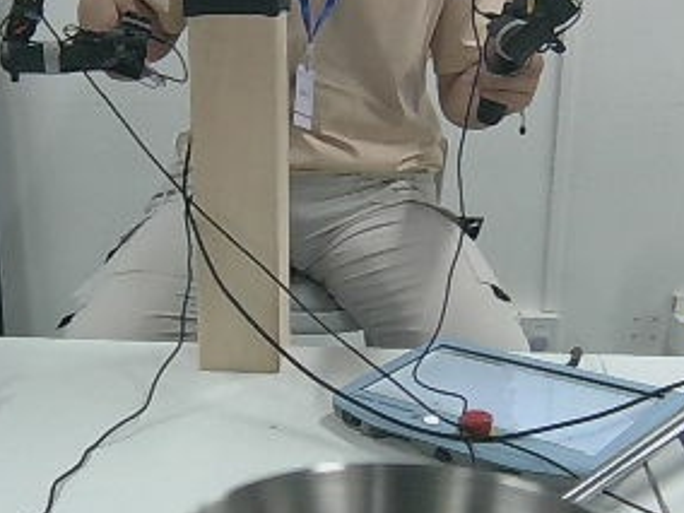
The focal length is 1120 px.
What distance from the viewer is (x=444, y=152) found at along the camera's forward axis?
67.86 inches

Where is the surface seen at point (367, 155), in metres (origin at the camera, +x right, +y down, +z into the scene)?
(0.036, -0.146, 1.632)

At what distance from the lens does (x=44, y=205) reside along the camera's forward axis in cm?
256.9

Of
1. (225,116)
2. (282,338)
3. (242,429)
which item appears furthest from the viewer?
(282,338)

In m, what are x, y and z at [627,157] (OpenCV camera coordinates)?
(0.634, -0.218, 2.546)

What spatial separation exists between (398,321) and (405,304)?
0.081 ft

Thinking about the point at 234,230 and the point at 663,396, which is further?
the point at 234,230

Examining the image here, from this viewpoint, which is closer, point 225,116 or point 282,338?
point 225,116

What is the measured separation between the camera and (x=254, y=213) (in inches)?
47.99

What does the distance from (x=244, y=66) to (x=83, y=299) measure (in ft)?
1.677

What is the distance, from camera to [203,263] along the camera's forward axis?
122.7 centimetres

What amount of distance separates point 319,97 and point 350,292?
0.293 meters

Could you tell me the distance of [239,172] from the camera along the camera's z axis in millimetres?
1208

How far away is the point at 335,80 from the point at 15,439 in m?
0.767

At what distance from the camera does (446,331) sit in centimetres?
143.3

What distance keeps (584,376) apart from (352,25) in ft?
2.214

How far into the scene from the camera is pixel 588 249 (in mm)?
2606

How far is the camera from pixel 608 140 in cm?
253.9

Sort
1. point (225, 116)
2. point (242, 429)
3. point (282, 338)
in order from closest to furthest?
point (242, 429)
point (225, 116)
point (282, 338)

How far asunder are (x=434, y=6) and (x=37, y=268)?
1352 mm

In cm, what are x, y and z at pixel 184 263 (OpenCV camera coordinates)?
(-21.7, 1.0, 153.0)

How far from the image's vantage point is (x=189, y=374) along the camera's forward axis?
126.0cm
